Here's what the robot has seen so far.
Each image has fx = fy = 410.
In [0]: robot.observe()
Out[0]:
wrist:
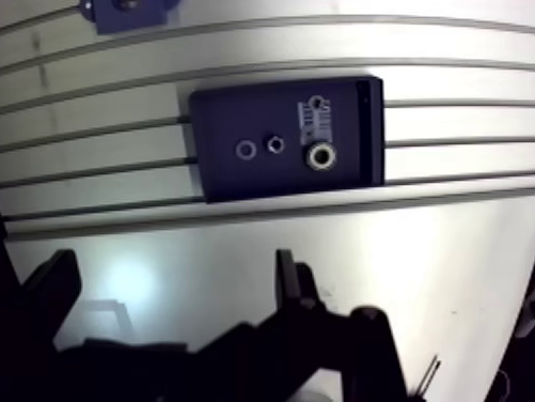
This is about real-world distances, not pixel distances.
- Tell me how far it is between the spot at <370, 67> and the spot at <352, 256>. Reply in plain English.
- Between the spot at <370, 67> and the spot at <352, 256>, the distance is 24.0cm.
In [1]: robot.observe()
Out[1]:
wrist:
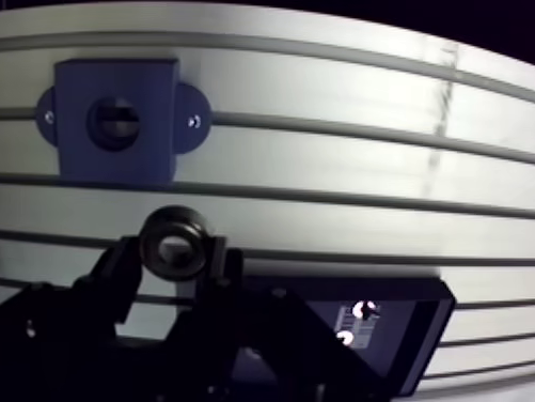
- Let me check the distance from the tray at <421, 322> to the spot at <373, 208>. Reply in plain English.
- From the tray at <421, 322> to the spot at <373, 208> it is 11.6cm.
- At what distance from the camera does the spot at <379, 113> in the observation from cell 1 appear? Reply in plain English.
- Along the camera's viewing axis, the spot at <379, 113> in the observation from cell 1 is 26.5cm out.
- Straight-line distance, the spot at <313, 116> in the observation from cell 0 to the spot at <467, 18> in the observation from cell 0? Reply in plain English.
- Measured point to point, the spot at <313, 116> in the observation from cell 0 and the spot at <467, 18> in the observation from cell 0 are 23.1cm apart.
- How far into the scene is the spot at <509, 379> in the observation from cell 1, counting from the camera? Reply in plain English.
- The z-distance from the camera to the spot at <509, 379> in the observation from cell 1 is 41.4cm.
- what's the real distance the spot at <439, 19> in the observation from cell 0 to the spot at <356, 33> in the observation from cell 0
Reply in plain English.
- The spot at <439, 19> in the observation from cell 0 and the spot at <356, 33> in the observation from cell 0 are 10.9cm apart.
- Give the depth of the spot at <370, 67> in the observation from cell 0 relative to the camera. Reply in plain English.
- The spot at <370, 67> in the observation from cell 0 has a depth from the camera of 44.0cm.
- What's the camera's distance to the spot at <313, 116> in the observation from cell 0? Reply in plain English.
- Seen from the camera, the spot at <313, 116> in the observation from cell 0 lies at a depth of 45.3cm.
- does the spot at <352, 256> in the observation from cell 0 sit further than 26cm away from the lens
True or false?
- True.
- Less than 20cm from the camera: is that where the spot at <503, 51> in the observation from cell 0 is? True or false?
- False.
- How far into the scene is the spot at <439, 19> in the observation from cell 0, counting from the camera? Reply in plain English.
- The z-distance from the camera to the spot at <439, 19> in the observation from cell 0 is 42.1cm.
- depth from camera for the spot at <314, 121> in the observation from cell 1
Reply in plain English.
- The camera sees the spot at <314, 121> in the observation from cell 1 at a depth of 27.0cm.
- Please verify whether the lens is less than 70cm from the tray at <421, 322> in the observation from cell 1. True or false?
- True.
